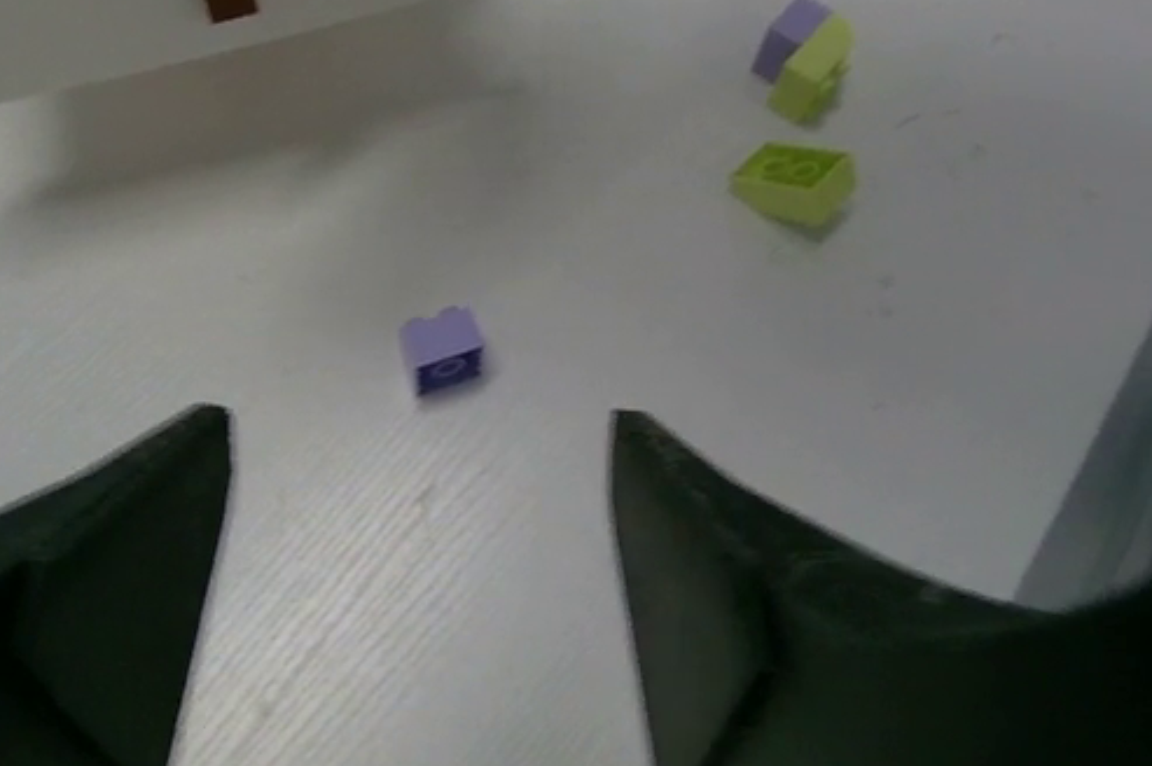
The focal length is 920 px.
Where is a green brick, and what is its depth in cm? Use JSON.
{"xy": [790, 183], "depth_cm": 43.0}
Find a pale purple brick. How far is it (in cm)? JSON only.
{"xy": [802, 15], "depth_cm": 46.3}
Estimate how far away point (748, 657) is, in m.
0.078
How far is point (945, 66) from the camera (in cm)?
49.0
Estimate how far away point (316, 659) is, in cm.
35.0
